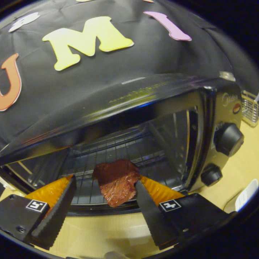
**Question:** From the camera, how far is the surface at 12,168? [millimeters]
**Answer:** 87 mm

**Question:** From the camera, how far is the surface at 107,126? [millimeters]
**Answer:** 77 mm

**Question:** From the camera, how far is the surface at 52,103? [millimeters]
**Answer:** 395 mm

